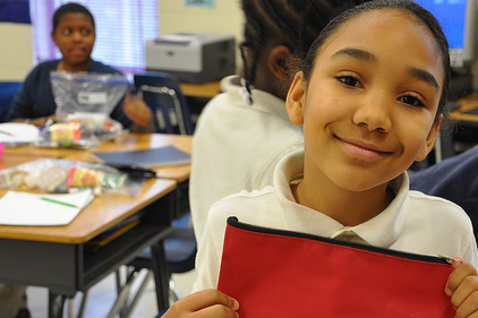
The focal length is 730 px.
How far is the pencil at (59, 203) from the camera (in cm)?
203.0
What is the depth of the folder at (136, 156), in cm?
252.4
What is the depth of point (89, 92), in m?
2.94
